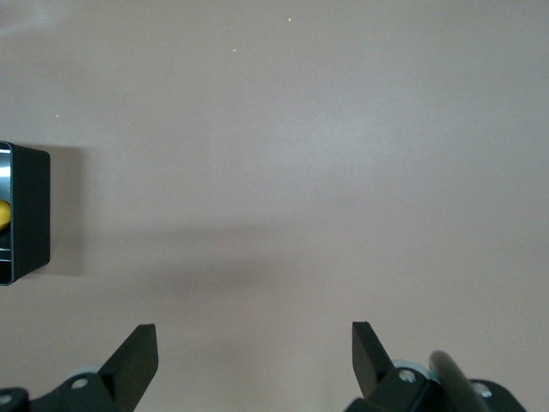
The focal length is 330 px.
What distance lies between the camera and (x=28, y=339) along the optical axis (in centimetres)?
67.0

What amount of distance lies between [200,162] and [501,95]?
56.7 cm

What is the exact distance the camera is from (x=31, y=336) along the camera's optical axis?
66.9 centimetres

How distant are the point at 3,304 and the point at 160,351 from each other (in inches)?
13.03

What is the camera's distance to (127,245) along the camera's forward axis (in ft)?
2.12

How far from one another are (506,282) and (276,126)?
1.748ft

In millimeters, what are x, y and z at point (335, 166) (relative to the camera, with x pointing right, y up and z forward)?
(110, 77, 621)

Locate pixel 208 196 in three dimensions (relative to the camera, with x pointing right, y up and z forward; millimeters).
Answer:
(-129, 20, 633)

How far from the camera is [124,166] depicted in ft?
2.07

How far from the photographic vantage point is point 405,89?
604 mm

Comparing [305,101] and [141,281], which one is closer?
[305,101]

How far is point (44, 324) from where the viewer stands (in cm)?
66.6

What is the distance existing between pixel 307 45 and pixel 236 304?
50.7 cm

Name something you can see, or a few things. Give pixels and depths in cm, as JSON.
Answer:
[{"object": "box wall", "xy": [31, 215], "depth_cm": 57.2}]

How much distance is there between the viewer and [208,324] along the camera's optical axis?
25.94 inches

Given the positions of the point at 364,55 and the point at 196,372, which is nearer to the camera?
the point at 364,55

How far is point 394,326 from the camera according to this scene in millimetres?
649
